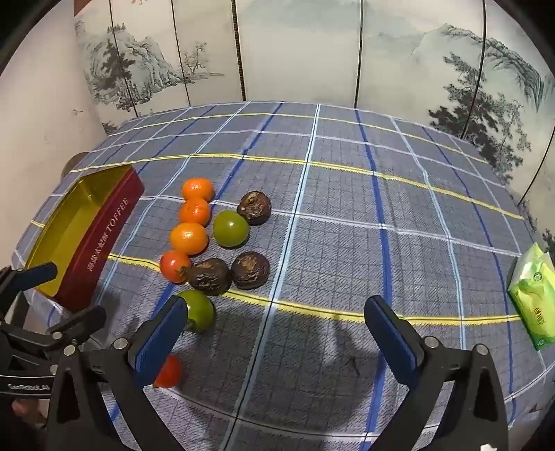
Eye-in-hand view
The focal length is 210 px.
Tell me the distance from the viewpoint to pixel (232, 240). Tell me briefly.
Measured from the camera, pixel (232, 240) is 204 mm away.
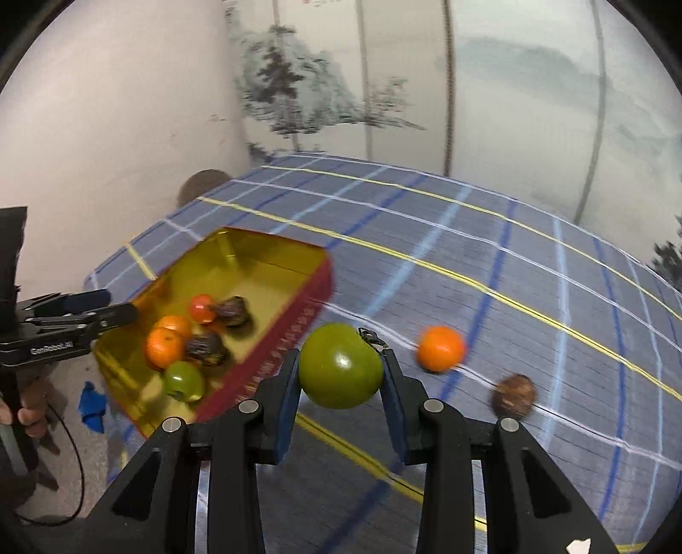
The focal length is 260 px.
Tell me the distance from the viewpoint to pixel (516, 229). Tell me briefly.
Measured from the camera, pixel (516, 229) is 351 mm away.
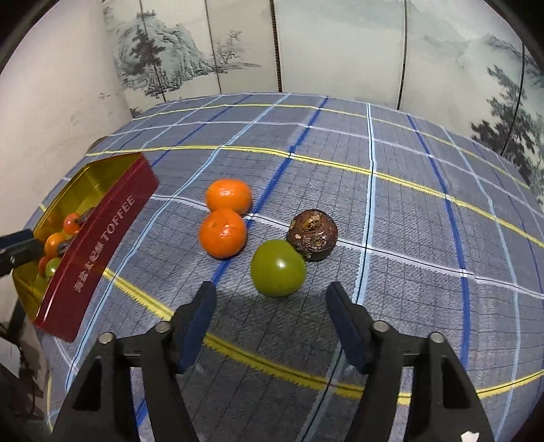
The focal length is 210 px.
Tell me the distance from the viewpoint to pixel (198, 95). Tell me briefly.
Measured from the camera, pixel (198, 95) is 1072 mm away.
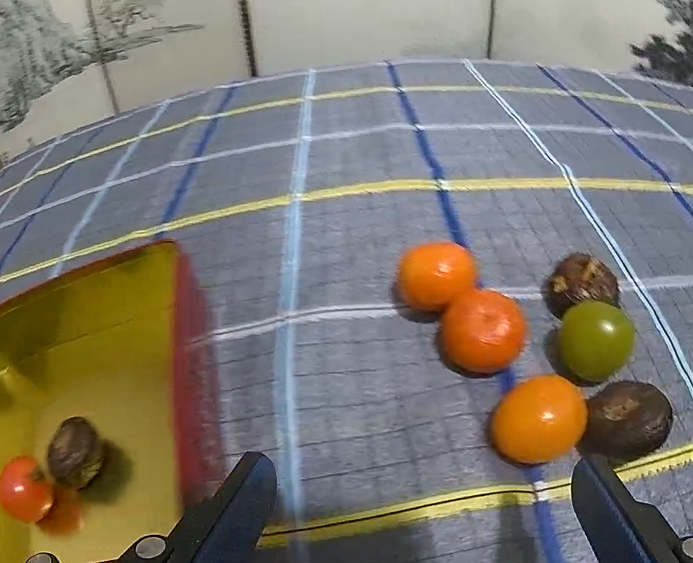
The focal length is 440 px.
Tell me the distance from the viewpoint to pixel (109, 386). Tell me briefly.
Measured from the camera, pixel (109, 386) is 212 mm away.
